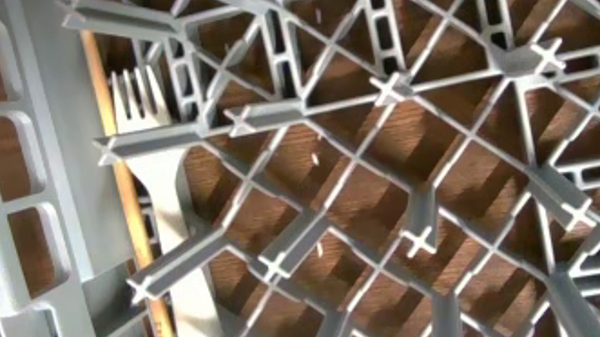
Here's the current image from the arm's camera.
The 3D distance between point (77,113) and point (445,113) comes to 7 inches.
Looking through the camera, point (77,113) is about 11 inches away.
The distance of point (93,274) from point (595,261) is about 9 inches.
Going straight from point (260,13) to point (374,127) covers 3 inches.
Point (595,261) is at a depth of 10 inches.
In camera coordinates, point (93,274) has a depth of 11 inches.
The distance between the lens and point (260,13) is 11 inches.
